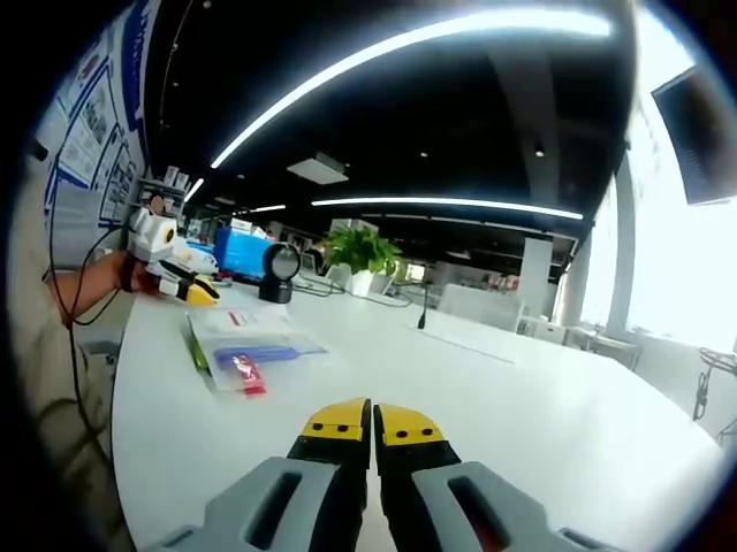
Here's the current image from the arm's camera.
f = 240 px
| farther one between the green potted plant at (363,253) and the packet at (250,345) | the green potted plant |
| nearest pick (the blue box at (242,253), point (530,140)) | the blue box at (242,253) |
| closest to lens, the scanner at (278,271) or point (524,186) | the scanner at (278,271) |
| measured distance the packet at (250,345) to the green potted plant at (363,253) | 0.84 metres |
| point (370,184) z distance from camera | 4.39 metres |
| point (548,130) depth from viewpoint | 1.74 metres |
